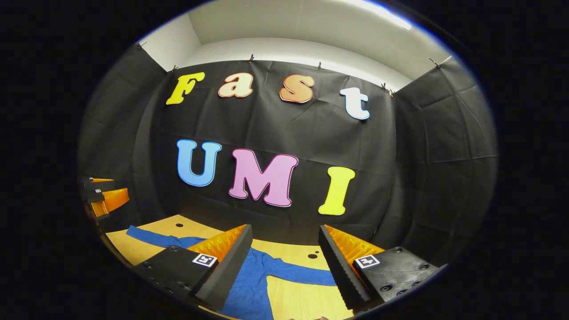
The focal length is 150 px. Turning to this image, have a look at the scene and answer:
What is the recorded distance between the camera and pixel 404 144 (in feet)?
2.382

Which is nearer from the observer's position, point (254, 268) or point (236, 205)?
point (254, 268)

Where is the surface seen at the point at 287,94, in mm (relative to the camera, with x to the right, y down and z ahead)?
(14, -475, 776)

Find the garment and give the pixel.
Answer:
(250, 289)

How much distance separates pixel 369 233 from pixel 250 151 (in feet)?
3.219

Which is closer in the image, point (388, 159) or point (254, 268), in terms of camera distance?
point (254, 268)

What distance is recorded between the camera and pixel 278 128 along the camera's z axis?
0.749m

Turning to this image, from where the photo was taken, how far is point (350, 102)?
79.1 cm

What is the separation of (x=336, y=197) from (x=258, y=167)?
0.468m

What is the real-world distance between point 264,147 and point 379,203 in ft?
2.705

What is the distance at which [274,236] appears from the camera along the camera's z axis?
77.7 centimetres

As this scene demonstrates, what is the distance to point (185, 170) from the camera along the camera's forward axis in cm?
73.6

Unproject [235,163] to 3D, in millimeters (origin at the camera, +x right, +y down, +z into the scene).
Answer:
(-274, 1, 750)

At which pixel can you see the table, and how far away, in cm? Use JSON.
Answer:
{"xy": [302, 249], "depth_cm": 72.5}

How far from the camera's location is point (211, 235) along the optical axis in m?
0.696

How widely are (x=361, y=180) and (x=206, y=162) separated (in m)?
0.916

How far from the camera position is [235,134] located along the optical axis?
75.1 centimetres

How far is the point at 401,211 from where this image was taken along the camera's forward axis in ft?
2.043
